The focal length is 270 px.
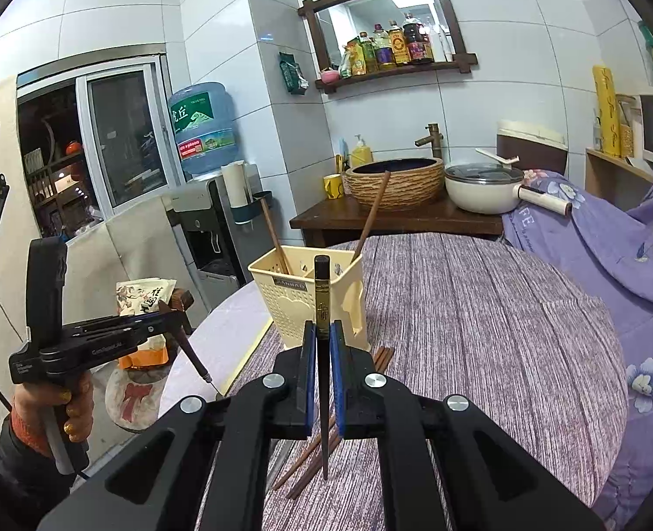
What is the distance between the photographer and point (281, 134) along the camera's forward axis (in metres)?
0.986

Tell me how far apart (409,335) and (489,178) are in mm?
566

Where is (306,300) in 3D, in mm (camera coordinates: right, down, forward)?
(-23, 41, 312)

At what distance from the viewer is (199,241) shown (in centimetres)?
112.9

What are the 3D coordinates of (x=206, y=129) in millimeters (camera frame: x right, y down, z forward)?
(-472, -536, 886)

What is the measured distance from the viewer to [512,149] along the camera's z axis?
2.327 feet

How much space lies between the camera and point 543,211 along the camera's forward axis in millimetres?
564

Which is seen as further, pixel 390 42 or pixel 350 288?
pixel 390 42

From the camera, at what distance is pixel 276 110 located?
3.088 feet

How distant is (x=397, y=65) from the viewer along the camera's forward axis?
34.50 inches

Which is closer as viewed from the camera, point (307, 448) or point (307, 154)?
point (307, 448)

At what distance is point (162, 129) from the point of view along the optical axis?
991 millimetres

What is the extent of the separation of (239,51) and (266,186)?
2.112 ft

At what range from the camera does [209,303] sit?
1312 millimetres

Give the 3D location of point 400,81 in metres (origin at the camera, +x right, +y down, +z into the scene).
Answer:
(0.338, -0.826, 0.970)

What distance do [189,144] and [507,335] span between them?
3.788 feet

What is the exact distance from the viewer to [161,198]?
104.6 cm

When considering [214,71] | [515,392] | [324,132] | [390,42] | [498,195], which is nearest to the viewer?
[515,392]

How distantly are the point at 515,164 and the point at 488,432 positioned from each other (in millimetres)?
984

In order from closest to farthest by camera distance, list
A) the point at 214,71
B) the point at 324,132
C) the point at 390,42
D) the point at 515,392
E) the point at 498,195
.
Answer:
1. the point at 515,392
2. the point at 498,195
3. the point at 390,42
4. the point at 214,71
5. the point at 324,132

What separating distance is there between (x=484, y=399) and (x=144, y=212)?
1.294m

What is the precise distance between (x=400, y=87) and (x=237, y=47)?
74.8cm

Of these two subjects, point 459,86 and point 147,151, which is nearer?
point 459,86
